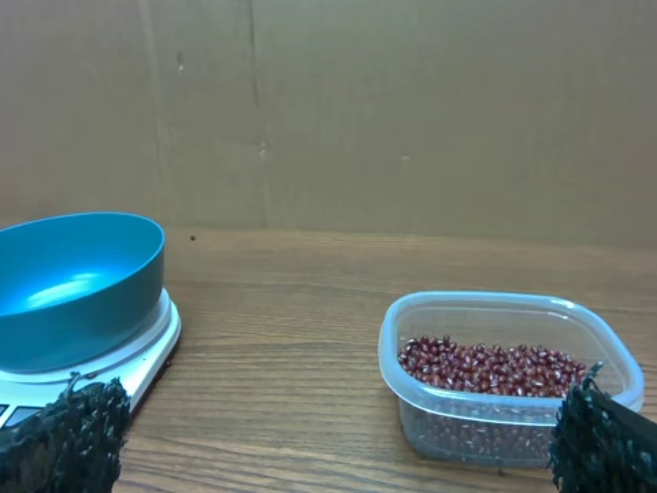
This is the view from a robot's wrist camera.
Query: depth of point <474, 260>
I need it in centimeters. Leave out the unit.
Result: 55.0
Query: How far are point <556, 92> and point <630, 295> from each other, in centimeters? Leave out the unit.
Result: 25.0
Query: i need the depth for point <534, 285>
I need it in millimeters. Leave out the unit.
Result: 492
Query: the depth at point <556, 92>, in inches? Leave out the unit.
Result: 20.5
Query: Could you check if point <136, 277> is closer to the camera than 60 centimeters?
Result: Yes.
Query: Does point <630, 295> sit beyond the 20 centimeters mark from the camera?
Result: Yes.
